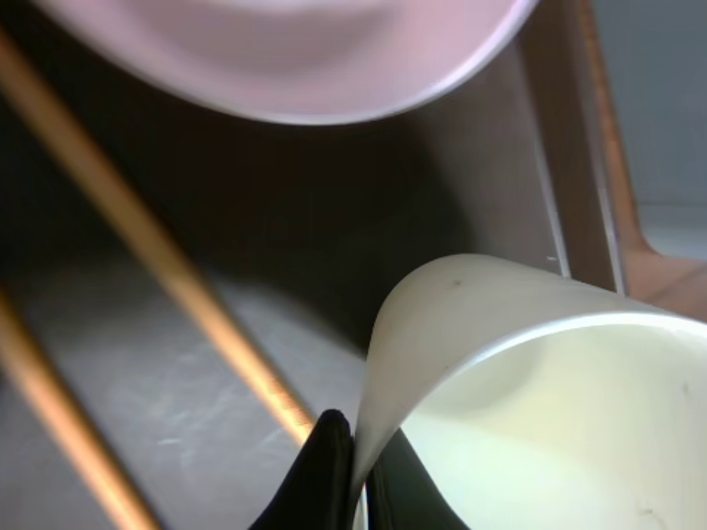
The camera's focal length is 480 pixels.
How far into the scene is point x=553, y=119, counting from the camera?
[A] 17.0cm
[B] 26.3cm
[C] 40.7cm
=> A
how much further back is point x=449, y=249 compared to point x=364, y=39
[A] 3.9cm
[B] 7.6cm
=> A
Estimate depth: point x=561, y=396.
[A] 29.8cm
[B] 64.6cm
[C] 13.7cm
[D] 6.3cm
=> C
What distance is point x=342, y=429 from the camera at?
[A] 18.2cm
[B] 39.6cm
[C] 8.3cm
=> C
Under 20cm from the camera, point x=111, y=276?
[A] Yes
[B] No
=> A
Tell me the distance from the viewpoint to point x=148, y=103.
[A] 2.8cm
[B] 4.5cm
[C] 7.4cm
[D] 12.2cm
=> D
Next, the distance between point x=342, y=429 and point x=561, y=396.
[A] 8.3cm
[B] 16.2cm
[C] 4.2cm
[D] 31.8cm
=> A
